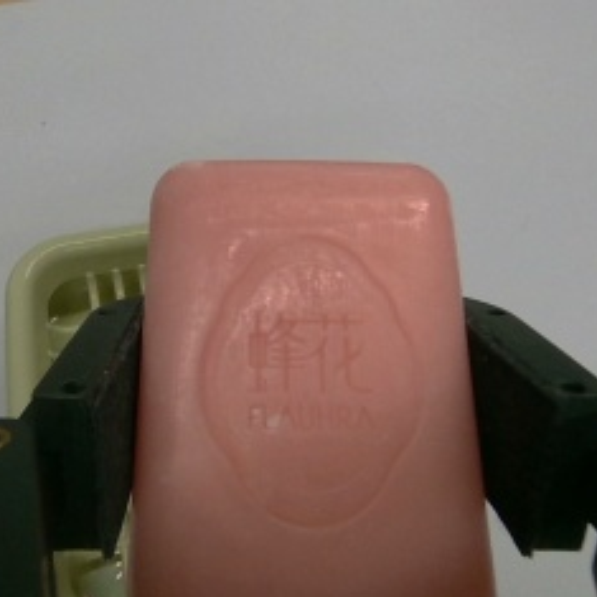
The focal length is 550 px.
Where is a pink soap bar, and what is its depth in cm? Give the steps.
Position in the image: (308, 491)
Endpoints: (140, 386), (468, 386)
Span in pixels = 468 - 140 = 328 px
Actual span ≈ 4.8 cm
Distance = focal length * actual span / span in pixels = 550 * 4.8 / 328 = 8.0 cm
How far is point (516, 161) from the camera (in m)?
0.245
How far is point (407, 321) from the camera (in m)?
0.081
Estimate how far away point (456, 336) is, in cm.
8.3
